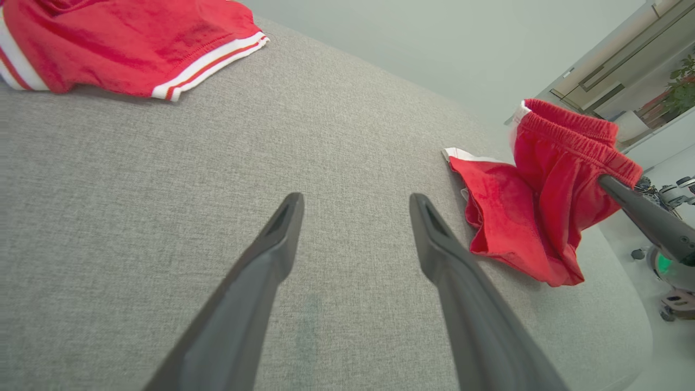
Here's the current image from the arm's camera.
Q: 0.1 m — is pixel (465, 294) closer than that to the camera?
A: Yep.
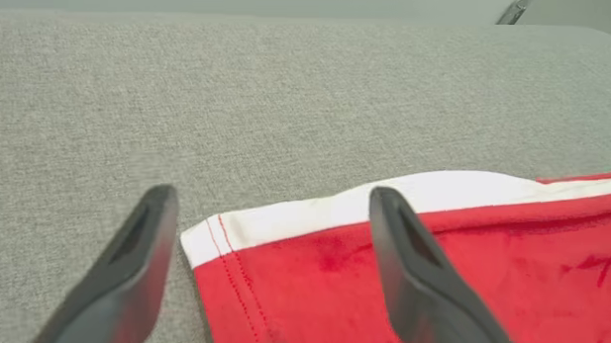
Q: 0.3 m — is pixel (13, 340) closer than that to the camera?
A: Yep.
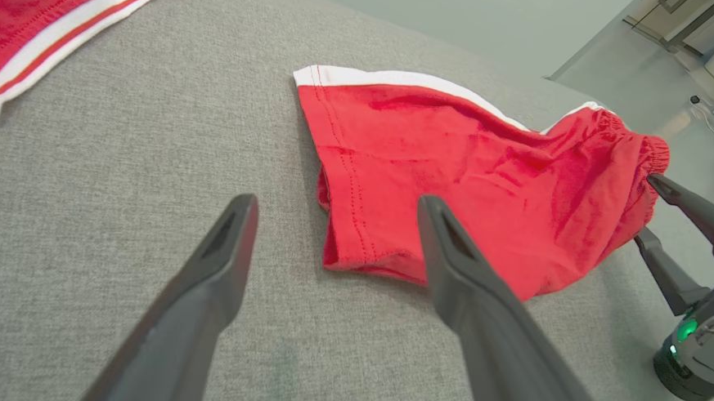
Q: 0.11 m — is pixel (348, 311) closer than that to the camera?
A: Nope.
